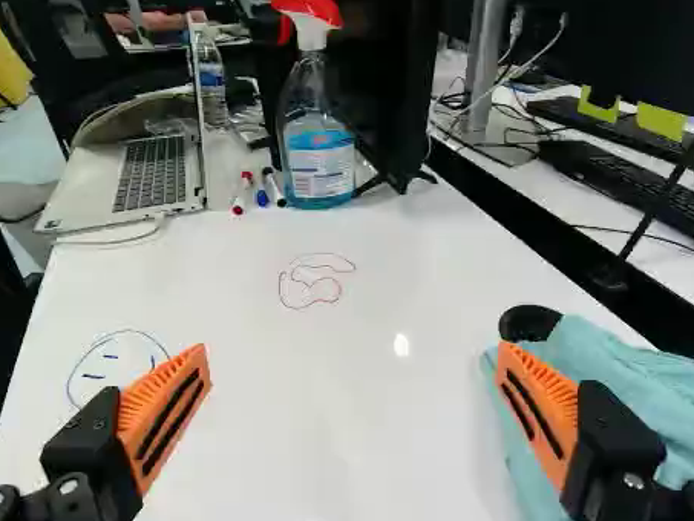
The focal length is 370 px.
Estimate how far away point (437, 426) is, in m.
0.31
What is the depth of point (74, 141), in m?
0.70
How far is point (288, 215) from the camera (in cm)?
55.6
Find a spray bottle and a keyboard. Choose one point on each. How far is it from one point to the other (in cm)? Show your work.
Spray bottle: at (316, 141), depth: about 49.9 cm
Keyboard: at (152, 172), depth: about 63.2 cm
Offset in the image plane: about 29.7 cm
Depth offset = 63.2 - 49.9 = 13.3 cm
Distance = sqrt(offset in the image plane^2 + depth offset^2) = sqrt(29.7^2 + 13.3^2) = 32.5 cm
